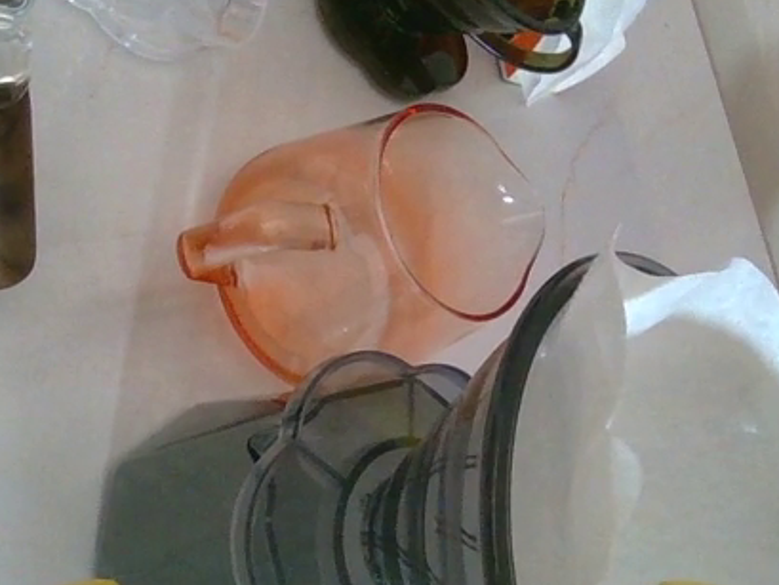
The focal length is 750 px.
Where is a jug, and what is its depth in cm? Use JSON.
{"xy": [383, 235], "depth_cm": 22.1}
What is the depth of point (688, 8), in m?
0.637
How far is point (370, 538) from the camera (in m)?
0.175
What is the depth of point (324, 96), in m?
0.336
